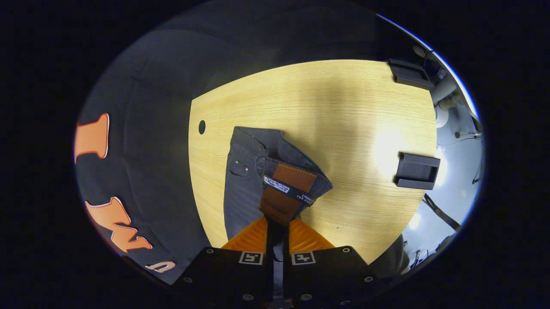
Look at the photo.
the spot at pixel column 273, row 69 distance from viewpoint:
26.5 centimetres
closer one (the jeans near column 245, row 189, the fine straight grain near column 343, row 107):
the fine straight grain
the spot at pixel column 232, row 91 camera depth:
34.8 centimetres
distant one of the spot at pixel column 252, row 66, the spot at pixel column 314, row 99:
the spot at pixel column 252, row 66
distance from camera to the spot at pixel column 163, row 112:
39.5 centimetres
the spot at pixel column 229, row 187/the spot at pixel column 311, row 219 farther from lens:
the spot at pixel column 229, row 187
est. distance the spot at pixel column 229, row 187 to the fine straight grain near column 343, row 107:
35.7 centimetres
